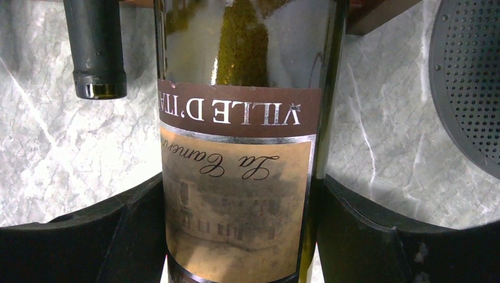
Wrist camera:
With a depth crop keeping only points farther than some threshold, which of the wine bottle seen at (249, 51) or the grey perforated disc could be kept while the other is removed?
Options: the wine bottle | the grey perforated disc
the grey perforated disc
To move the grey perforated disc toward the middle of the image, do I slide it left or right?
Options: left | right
left
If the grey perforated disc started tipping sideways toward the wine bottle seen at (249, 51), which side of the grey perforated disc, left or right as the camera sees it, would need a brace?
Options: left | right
left
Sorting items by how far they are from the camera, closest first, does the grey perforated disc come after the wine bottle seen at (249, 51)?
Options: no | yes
yes
